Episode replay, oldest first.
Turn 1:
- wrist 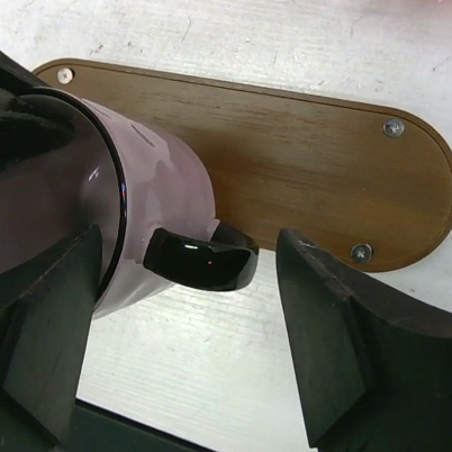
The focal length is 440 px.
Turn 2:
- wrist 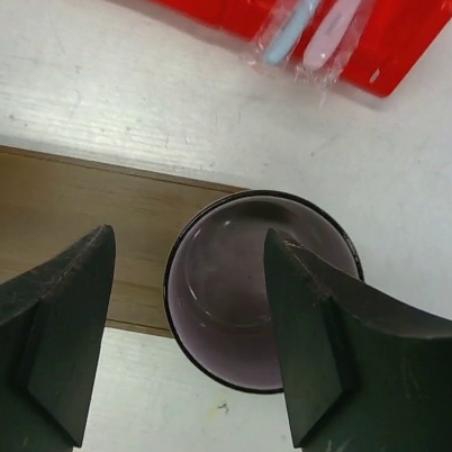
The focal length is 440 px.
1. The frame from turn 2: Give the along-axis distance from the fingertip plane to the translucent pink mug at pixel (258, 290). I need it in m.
0.044
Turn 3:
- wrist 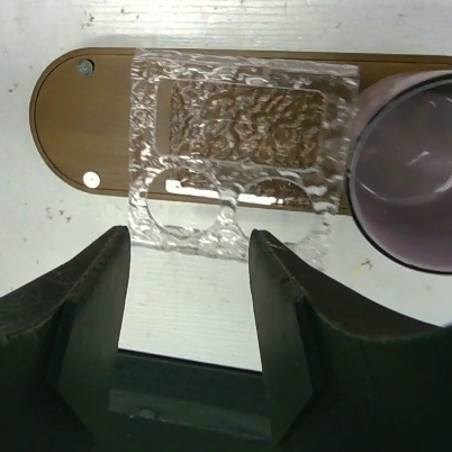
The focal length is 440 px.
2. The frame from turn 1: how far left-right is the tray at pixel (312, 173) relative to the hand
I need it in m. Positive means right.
+0.074
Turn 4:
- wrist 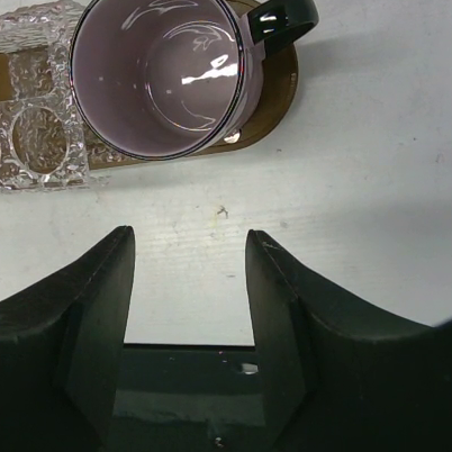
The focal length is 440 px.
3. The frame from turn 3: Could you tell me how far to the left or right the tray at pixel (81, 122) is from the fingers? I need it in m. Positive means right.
-0.075
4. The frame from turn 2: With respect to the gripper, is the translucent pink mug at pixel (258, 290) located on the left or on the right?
right
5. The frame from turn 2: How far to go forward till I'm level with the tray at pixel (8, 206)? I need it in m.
0.085
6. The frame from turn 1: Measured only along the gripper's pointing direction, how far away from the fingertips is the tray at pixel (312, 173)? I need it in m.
0.098
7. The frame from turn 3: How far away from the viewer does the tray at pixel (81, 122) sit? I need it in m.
0.300
